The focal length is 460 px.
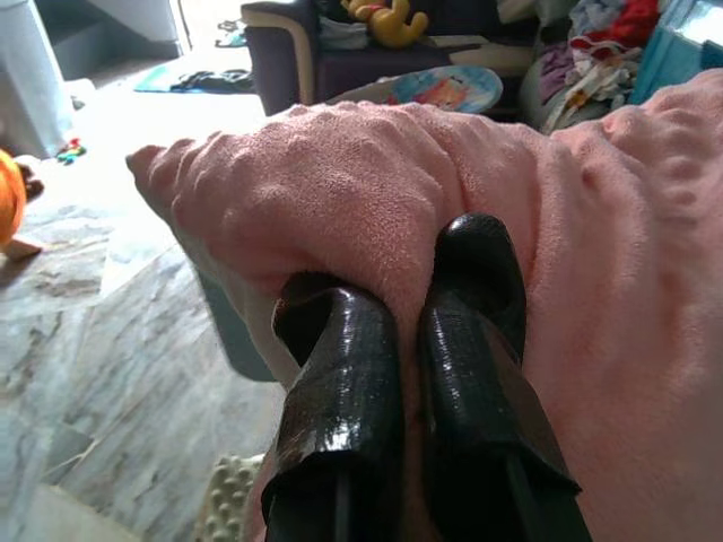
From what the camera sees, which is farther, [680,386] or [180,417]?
[180,417]

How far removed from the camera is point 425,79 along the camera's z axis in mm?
1520

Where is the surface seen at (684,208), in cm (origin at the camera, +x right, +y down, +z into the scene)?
(10.0, -1.9, 14.5)

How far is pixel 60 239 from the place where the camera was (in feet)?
4.543

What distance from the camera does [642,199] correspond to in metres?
0.138

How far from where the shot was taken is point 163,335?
1.120 meters

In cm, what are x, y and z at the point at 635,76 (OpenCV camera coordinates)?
(60.2, -43.0, 102.4)

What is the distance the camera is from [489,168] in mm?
126

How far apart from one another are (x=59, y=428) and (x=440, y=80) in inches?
55.34

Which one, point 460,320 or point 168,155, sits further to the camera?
point 168,155

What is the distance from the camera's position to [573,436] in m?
0.088

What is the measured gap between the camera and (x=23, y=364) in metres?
1.057

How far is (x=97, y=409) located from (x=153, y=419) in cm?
12.9

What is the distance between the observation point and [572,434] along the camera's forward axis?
0.088 m

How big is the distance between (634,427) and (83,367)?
120.9 centimetres

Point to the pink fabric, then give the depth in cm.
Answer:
(338, 192), 9.1 cm

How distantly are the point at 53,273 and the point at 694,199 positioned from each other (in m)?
1.496

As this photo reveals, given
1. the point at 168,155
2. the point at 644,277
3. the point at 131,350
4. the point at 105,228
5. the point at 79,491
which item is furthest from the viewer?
the point at 105,228
